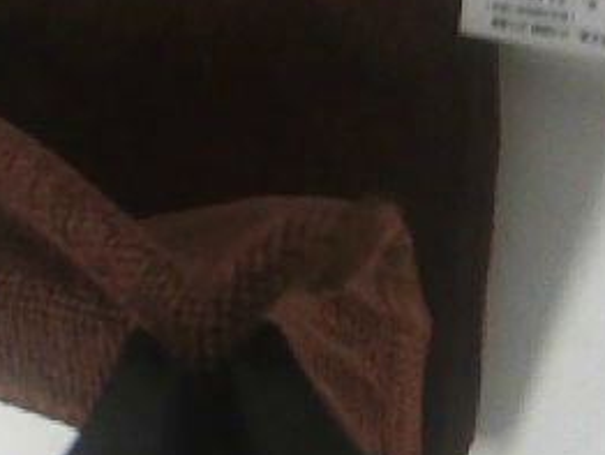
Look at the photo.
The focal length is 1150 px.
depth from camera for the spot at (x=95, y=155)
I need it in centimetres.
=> 24.6 centimetres or so.
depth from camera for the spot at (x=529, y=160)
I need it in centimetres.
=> 21.7 centimetres or so.
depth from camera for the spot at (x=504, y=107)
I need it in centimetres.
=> 21.7 centimetres or so.
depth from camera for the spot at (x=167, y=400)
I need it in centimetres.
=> 10.0 centimetres or so.
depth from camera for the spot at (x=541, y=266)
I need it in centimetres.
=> 22.2 centimetres or so.
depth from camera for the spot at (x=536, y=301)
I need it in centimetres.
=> 22.4 centimetres or so.
